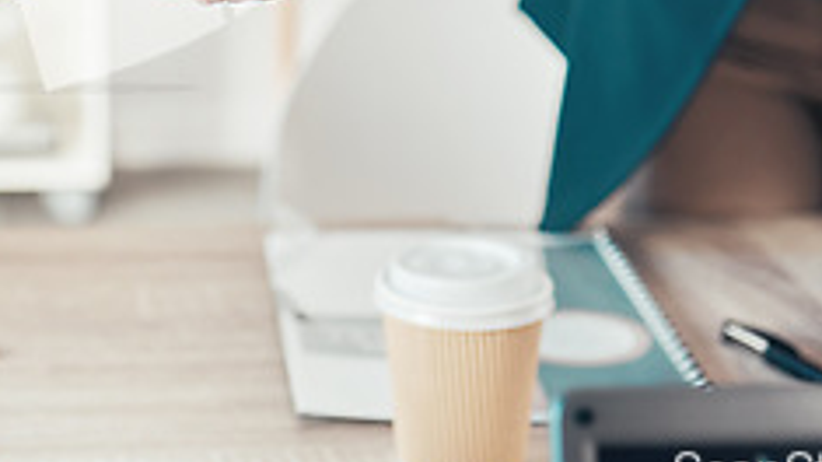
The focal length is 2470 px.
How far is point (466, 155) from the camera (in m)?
1.960
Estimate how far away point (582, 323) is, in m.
1.413
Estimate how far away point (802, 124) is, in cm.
171.5
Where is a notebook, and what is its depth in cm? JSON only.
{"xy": [355, 330], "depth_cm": 138.7}
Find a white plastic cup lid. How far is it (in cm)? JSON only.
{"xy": [466, 285], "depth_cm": 119.7}
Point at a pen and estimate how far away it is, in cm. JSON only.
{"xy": [778, 351], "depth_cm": 134.6}
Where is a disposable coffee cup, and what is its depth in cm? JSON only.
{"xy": [463, 358], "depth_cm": 119.8}
